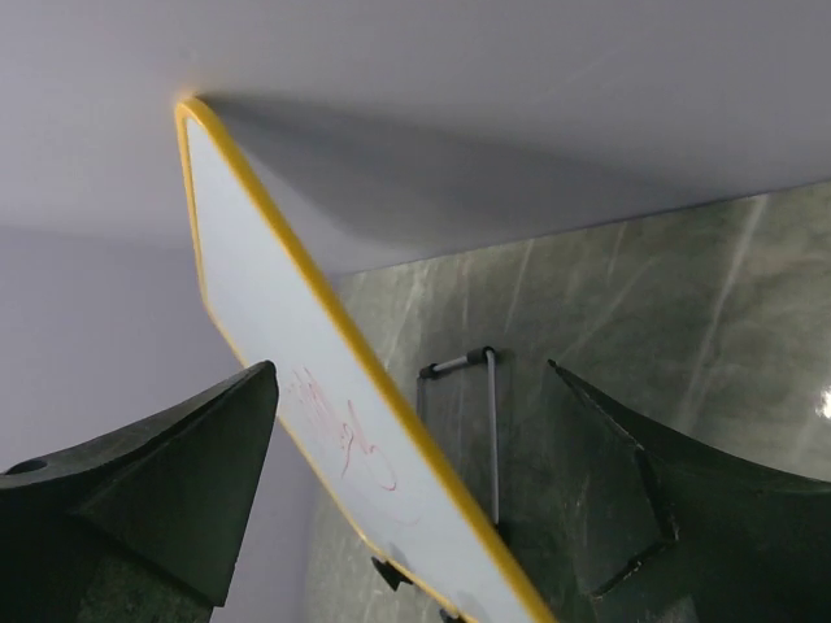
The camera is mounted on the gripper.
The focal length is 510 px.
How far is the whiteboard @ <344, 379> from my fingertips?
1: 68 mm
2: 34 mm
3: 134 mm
1

